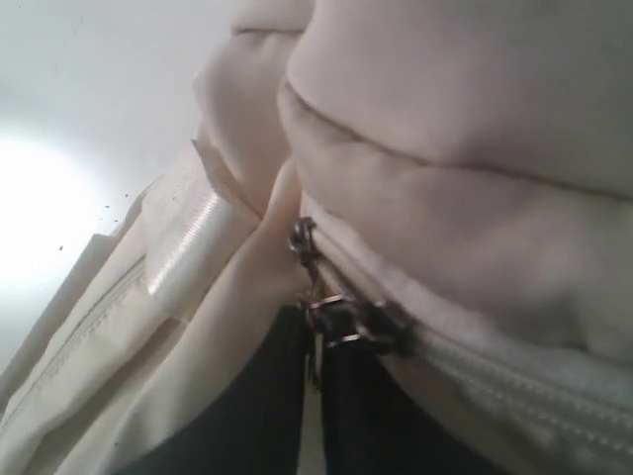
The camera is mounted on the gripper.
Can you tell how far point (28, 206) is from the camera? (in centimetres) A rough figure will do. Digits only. 40
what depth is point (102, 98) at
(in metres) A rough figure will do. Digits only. 0.40
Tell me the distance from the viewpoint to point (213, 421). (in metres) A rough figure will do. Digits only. 0.07
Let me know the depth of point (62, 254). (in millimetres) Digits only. 357
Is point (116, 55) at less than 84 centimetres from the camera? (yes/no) Yes
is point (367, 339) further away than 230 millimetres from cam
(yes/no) No
